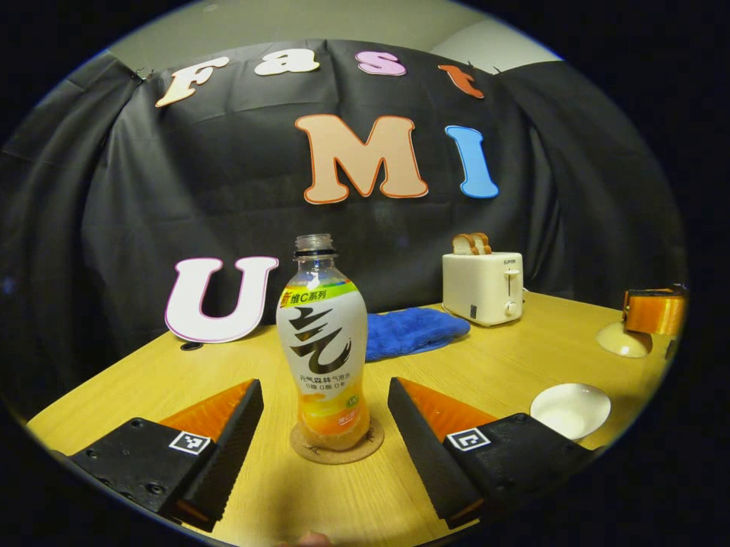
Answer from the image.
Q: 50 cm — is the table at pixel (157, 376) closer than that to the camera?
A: Yes.
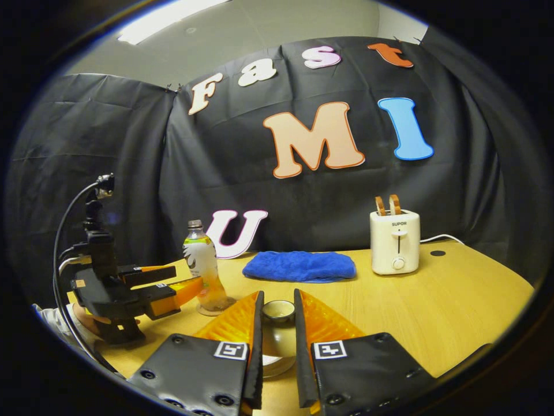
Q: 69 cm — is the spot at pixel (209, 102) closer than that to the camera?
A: No.
